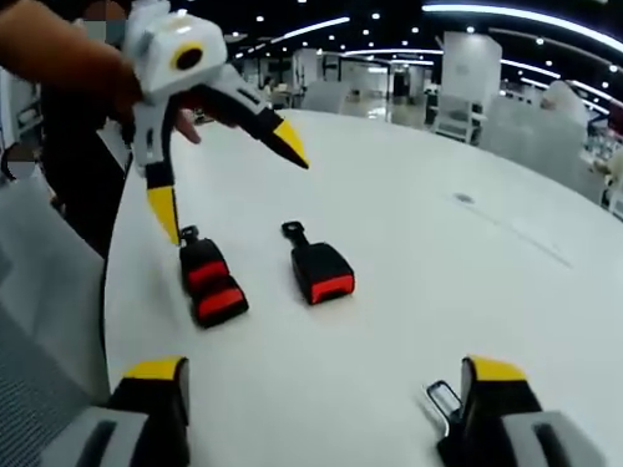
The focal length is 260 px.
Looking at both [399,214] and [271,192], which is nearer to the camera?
[399,214]

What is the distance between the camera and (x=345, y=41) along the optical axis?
531.4 centimetres

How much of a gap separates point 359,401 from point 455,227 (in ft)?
1.023

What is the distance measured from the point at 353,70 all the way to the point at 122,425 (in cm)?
680.2

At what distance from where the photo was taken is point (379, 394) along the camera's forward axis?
0.562ft

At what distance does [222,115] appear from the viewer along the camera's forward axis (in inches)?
8.78

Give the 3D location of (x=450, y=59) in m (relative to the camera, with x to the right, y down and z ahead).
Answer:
(2.701, -3.470, 3.780)

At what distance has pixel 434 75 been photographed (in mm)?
4727

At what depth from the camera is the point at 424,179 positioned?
1.765ft

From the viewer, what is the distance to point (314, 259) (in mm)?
272

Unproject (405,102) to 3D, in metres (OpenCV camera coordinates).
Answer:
(2.163, -3.057, 5.282)

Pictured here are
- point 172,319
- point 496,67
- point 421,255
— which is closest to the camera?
point 172,319

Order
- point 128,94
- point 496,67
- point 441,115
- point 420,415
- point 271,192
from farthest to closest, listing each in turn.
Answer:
point 496,67 → point 441,115 → point 271,192 → point 128,94 → point 420,415

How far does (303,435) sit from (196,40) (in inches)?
11.72

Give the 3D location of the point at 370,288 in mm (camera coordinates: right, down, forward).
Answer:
(63, 58, 272)

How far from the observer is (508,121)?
0.763 metres

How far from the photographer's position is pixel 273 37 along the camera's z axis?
5162 millimetres

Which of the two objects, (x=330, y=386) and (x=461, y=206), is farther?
(x=461, y=206)

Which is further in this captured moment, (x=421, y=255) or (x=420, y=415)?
(x=421, y=255)

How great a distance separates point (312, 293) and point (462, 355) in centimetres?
15.6

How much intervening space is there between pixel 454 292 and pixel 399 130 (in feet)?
3.235

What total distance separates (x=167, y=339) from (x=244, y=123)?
0.219 metres

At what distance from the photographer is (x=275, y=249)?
0.334m
